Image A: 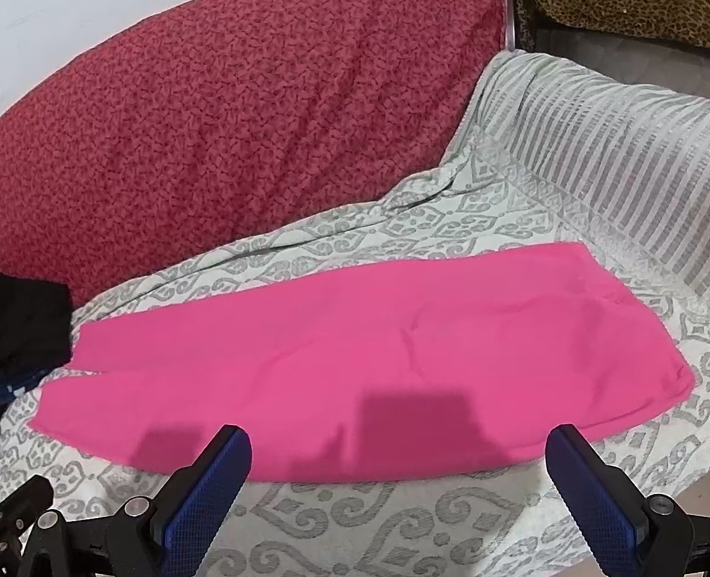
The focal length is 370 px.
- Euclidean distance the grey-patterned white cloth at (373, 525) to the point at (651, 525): 8.2 in
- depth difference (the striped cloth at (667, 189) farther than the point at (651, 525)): 10.9 in
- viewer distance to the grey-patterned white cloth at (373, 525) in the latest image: 8.6 in
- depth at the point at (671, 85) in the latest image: 16.3 in
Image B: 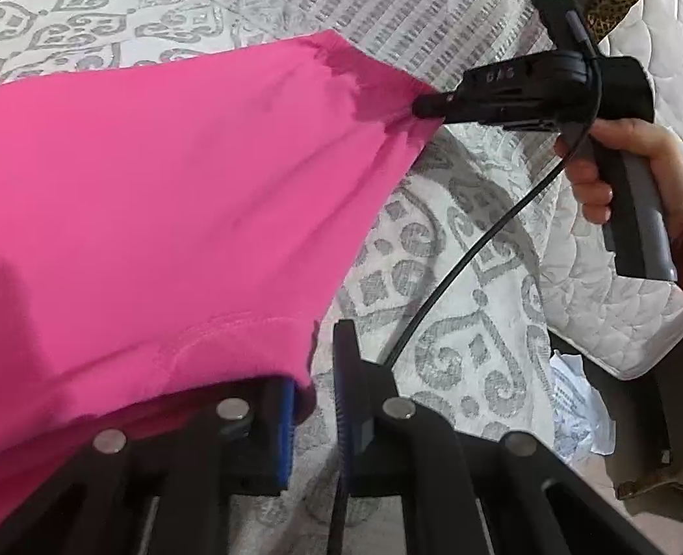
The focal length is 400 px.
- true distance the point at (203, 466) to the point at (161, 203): 4.4 in
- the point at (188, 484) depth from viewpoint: 2.4 in
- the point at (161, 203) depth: 5.7 in
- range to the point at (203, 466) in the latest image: 2.6 in
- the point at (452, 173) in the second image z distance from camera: 11.5 in
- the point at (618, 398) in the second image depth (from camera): 37.0 in
